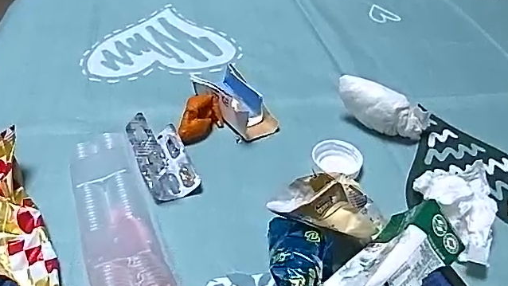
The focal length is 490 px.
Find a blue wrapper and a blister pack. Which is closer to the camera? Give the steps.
Blue wrapper: pixel (295, 264), depth ≈ 26.3 cm
Blister pack: pixel (161, 158), depth ≈ 37.7 cm
Comparison: 26.3 < 37.7
Closer to the camera: blue wrapper
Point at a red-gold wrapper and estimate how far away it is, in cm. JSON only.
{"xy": [15, 248], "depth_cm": 30.3}
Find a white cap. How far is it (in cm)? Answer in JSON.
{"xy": [334, 158], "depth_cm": 38.6}
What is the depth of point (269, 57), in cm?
50.8
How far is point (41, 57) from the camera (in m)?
0.50
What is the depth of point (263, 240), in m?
0.33
